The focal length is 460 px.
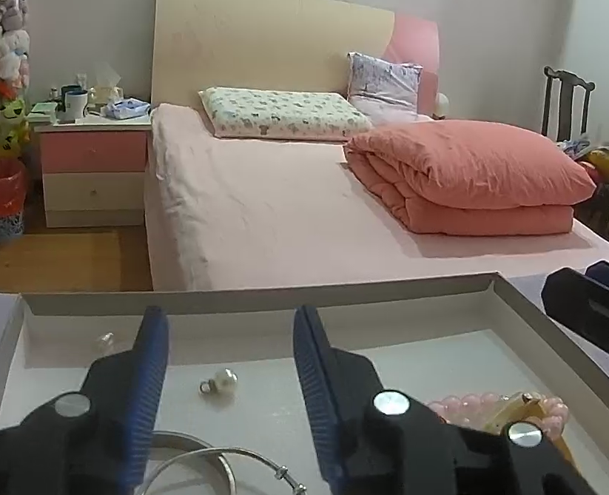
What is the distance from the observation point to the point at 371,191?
1408 millimetres

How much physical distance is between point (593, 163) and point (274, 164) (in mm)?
1741

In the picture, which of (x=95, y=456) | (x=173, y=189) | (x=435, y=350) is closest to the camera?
(x=95, y=456)

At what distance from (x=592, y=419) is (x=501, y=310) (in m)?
0.114

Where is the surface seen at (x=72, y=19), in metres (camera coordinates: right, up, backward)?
(-0.995, 0.999, -1.619)

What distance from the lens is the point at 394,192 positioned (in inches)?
51.93

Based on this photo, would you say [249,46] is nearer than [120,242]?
No

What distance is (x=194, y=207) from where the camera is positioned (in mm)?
1126

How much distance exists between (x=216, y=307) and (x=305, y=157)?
4.480 feet

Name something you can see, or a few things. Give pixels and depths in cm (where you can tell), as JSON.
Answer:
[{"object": "pearl pendant", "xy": [221, 382], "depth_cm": 23.6}, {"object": "folded orange quilt", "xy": [470, 177], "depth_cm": 113.2}, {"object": "shallow white tray", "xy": [513, 311], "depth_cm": 31.2}, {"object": "pink bed", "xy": [307, 206], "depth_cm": 123.1}, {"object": "nightstand", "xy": [93, 169], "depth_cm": 165.1}, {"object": "small clear bead", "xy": [105, 339]}]

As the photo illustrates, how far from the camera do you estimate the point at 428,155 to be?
114.5 centimetres

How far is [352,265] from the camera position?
100.5cm

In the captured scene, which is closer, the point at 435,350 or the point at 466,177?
the point at 435,350

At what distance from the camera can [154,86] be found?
6.029 feet

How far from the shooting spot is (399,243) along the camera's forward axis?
1.135 meters

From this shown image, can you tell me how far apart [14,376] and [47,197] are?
1.726m

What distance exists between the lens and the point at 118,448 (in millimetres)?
71

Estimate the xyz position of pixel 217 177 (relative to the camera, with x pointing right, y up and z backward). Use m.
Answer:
(-0.254, 0.204, -1.304)
